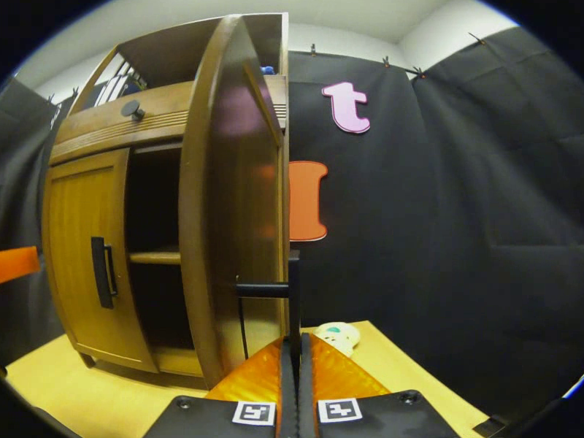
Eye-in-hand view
what is distance of the spot at (401, 138) to the camera
In cm, please. Leave out the unit. 90.5
Find the depth of the plush toy at (336, 334). In cm, please. Leave out the unit. 60.2
From the camera's point of view, is the spot at (120, 190) or the spot at (372, 172) farther away? spot at (372, 172)
is the camera less than 60 cm away from the spot at (147, 347) Yes
Report the depth value at the spot at (132, 323). In cm, please. Leave out the unit. 34.5
For this image, is the camera closer to the spot at (387, 203) or not, when compared with the spot at (113, 137)? No
Please determine how far apart the spot at (401, 138) and the plush toy at (336, 334) are. In cm, please. Leave out the unit. 92.6
